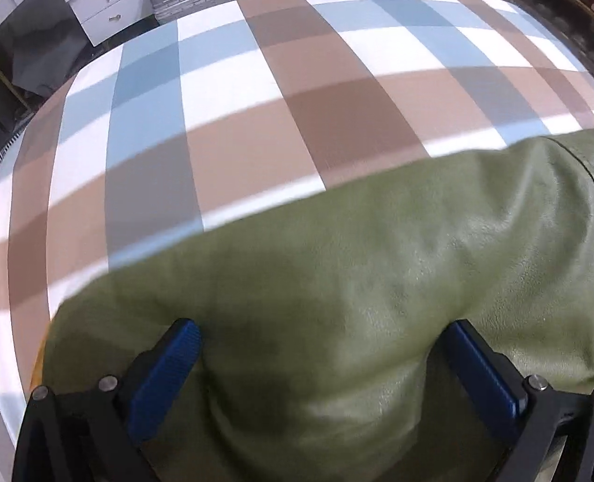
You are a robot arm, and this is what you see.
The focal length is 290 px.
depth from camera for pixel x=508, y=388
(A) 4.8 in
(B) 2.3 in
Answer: (B)
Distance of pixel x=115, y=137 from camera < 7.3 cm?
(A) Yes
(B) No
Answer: (B)
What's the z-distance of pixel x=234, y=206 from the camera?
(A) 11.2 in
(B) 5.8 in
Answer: (B)
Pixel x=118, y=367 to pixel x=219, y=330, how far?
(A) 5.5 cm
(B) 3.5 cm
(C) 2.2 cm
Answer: (A)
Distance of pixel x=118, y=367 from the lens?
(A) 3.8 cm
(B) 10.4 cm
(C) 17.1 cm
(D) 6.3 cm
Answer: (B)
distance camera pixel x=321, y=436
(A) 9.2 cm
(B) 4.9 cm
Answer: (A)
